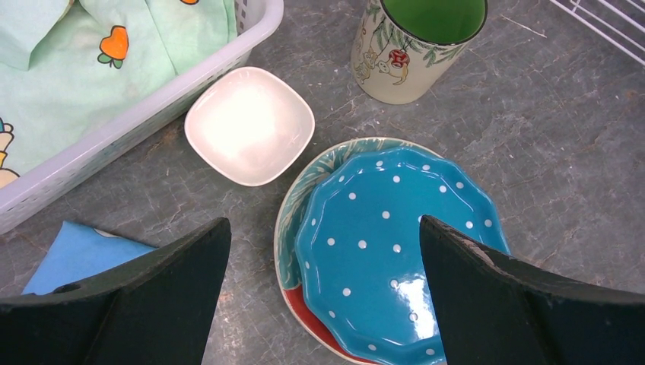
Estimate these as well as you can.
If I'm looking through this camera, how far away is the blue plate @ (388, 243) (cm)? Number only.
Answer: 31.0
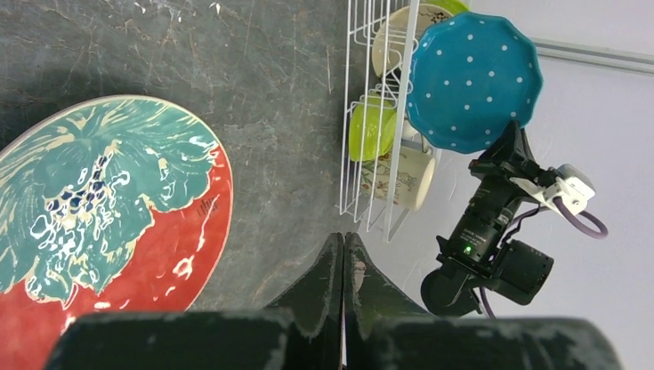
If I'm looking through this camera, how far away is pixel (413, 268) (cm)? Number only.
Answer: 82.9
